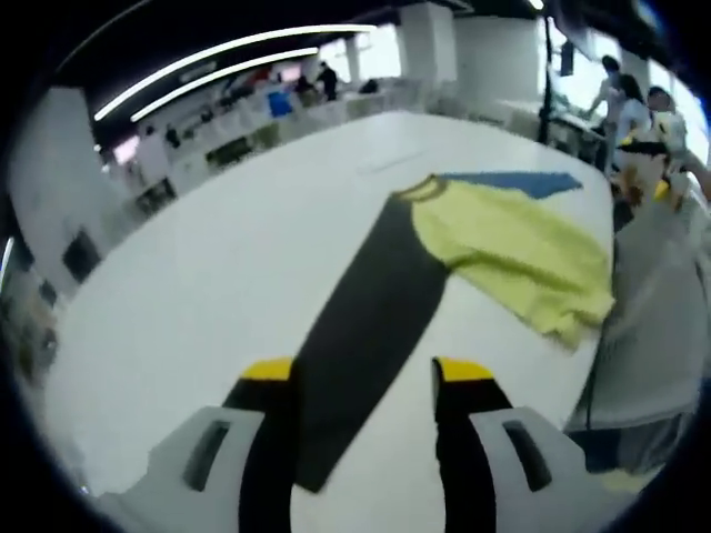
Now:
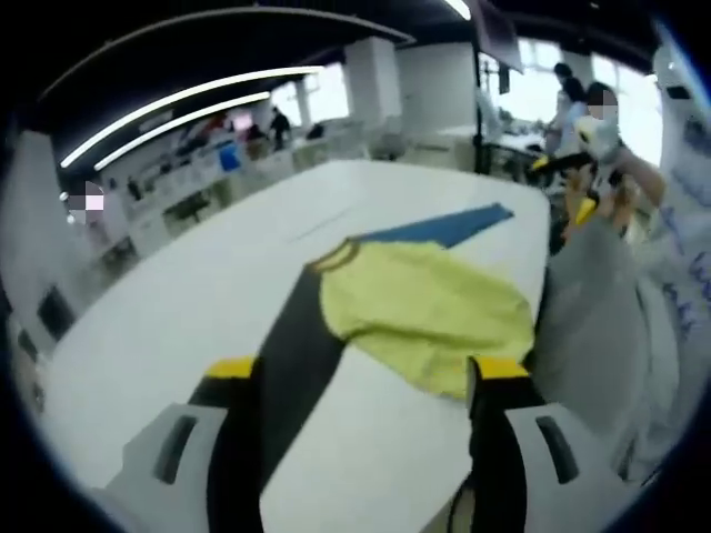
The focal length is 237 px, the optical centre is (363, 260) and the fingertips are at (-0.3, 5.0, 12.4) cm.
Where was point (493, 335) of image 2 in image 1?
[584, 283]
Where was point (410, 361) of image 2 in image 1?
[517, 296]
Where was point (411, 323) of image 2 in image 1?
[517, 259]
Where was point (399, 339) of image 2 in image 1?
[503, 274]
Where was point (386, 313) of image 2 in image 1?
[489, 245]
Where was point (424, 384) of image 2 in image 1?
[530, 321]
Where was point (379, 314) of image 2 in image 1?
[483, 245]
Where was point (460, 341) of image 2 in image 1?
[559, 282]
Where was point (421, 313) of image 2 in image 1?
[521, 252]
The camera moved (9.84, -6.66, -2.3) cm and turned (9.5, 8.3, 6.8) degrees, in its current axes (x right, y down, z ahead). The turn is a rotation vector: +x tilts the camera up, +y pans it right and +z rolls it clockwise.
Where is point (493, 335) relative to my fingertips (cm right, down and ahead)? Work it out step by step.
Match in image 1: (584, 283)
Lens distortion: too large to triangulate
Estimated depth: about 27.9 cm
Right of the camera: about 17.9 cm
Down from the camera: about 10.5 cm
Offset = (right, down, depth) - fingertips = (17.9, 10.5, 27.9) - (-0.3, 5.0, 12.4) = (18.2, 5.5, 15.5) cm
Is that point where the fingertips would close? no
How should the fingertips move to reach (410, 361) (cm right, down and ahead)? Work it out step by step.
Match in image 1: (517, 296)
Lens distortion: too large to triangulate
Estimated depth: about 28.6 cm
Right of the camera: about 6.1 cm
Down from the camera: about 13.3 cm
Offset = (right, down, depth) - fingertips = (6.1, 13.3, 28.6) - (-0.3, 5.0, 12.4) = (6.4, 8.3, 16.2) cm
Is that point where the fingertips would close? no
